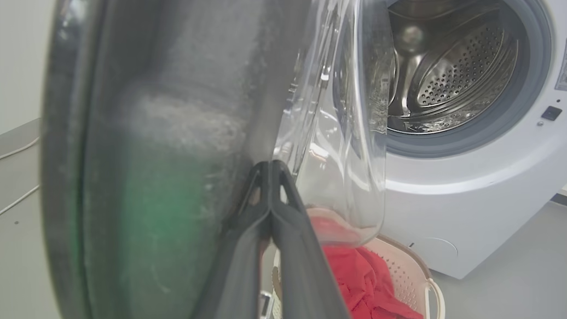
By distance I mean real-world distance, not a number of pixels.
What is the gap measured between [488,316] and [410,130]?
1.680 ft

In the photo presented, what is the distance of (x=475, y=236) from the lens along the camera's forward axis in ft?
1.943

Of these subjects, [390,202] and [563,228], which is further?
[563,228]

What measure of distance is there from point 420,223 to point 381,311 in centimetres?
21.8

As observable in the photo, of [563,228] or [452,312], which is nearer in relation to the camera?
[452,312]

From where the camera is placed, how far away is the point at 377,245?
0.601 metres

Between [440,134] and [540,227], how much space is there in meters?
0.774

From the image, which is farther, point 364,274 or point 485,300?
point 485,300

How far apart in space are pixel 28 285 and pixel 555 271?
1.384m

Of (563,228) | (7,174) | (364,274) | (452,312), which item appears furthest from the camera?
(563,228)

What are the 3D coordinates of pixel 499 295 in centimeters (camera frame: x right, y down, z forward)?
(57.2, 36.0, 69.7)

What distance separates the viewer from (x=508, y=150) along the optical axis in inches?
19.10

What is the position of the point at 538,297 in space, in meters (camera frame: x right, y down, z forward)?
(0.696, 0.380, 0.708)

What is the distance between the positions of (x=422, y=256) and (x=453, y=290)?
13.0cm

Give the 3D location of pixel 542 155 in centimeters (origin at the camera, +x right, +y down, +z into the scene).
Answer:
(45.6, -0.6, 45.7)

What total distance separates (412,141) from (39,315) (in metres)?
0.808

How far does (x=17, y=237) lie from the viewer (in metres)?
0.605

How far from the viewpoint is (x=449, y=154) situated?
527mm

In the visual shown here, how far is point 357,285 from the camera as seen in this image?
533mm

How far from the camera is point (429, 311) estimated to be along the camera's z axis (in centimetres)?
50.4

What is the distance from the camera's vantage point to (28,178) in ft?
2.447

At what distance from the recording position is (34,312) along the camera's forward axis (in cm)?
49.9

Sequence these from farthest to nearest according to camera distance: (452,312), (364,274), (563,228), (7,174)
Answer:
(563,228) → (7,174) → (452,312) → (364,274)
